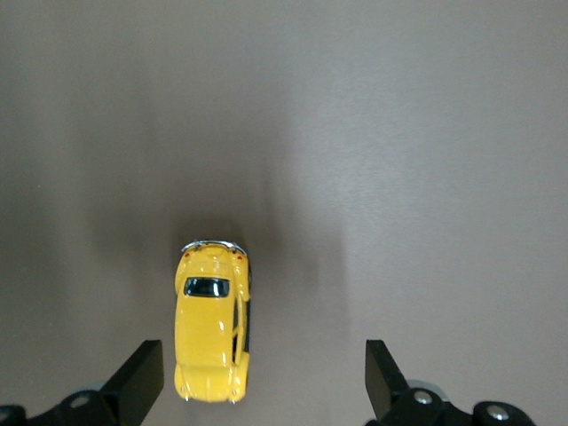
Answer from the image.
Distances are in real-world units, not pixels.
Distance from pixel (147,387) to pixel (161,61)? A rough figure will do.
18 cm.

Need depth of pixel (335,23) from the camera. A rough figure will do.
20 cm.

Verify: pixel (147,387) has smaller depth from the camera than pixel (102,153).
Yes.

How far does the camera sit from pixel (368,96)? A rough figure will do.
21 cm.

